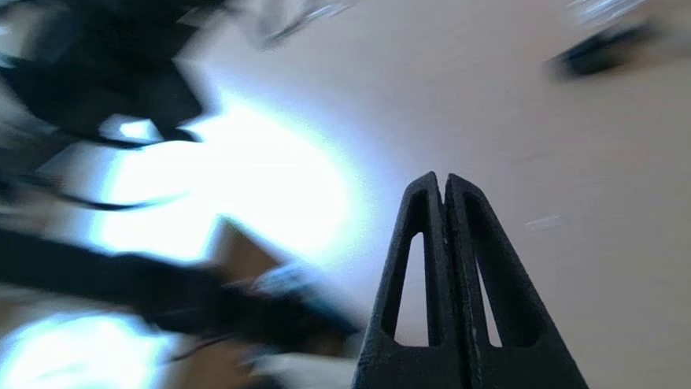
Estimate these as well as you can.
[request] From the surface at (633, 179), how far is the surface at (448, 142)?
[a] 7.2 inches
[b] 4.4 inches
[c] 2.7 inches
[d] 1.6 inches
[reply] [a]
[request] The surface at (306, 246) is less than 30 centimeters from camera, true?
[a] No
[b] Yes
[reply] [a]
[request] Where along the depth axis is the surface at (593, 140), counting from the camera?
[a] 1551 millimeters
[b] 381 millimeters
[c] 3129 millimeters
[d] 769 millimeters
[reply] [b]
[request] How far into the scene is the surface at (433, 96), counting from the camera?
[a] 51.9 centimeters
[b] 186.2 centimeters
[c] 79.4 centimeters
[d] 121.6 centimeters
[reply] [a]
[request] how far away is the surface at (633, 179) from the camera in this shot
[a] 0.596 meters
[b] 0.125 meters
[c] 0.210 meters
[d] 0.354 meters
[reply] [d]
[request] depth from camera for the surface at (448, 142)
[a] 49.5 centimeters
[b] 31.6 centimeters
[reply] [a]
